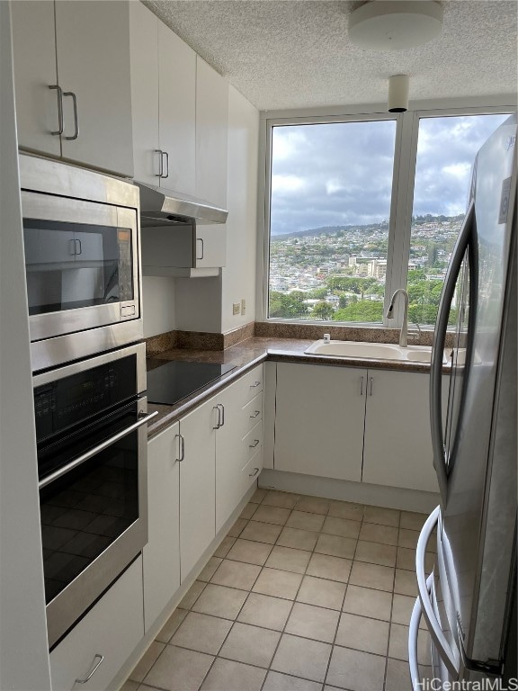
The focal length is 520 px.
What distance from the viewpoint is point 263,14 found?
2.05 m

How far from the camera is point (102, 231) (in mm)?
1413

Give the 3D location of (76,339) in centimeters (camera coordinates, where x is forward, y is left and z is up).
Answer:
(132, 46, 1)

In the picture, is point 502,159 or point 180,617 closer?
point 502,159

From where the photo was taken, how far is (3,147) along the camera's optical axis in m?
0.60

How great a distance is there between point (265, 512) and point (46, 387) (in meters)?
2.07

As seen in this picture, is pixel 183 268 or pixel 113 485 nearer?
pixel 113 485

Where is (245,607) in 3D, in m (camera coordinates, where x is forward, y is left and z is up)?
(2.20, 0.06, -1.11)

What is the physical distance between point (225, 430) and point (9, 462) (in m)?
1.92

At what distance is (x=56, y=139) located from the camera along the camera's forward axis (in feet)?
4.10

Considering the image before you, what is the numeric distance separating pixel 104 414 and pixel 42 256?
51cm

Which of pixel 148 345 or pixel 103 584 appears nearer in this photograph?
pixel 103 584

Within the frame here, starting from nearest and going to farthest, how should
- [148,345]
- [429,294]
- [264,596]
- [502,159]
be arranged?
[502,159]
[264,596]
[148,345]
[429,294]

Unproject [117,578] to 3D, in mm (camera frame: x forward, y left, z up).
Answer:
(1618, 441, -723)

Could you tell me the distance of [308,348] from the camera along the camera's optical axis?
10.8 ft

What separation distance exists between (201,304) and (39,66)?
2.03 m

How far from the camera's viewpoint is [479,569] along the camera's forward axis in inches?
31.6

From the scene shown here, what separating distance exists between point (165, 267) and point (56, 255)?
1394mm

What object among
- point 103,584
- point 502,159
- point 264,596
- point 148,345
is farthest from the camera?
point 148,345

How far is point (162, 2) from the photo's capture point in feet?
6.56

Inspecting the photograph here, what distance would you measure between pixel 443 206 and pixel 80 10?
263 centimetres

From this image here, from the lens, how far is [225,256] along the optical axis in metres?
3.02

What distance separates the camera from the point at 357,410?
9.95 feet
